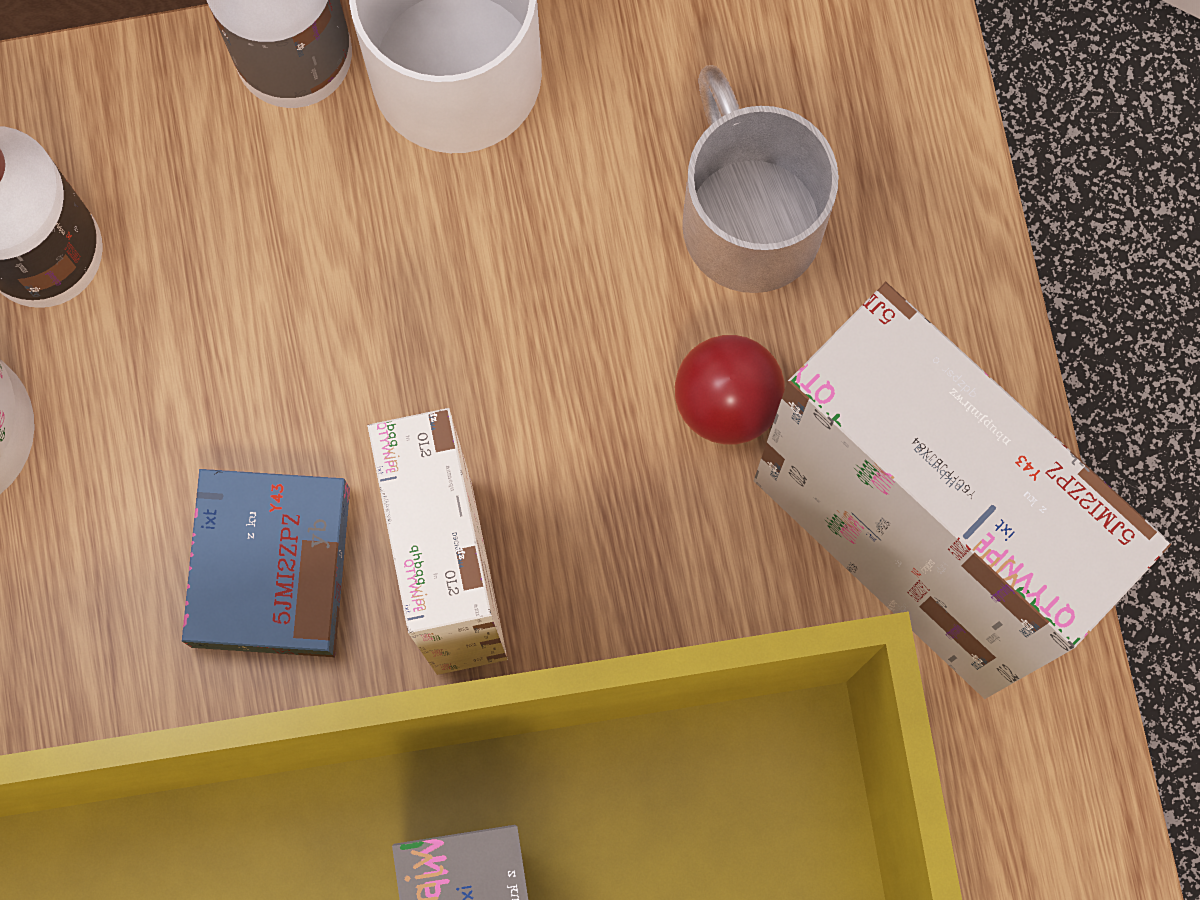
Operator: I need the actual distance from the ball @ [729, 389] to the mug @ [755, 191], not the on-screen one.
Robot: About 12.8cm
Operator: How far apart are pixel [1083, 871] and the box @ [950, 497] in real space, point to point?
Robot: About 28.7cm
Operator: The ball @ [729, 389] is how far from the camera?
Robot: About 114.2cm
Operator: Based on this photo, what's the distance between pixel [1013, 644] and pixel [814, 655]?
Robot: About 9.1cm
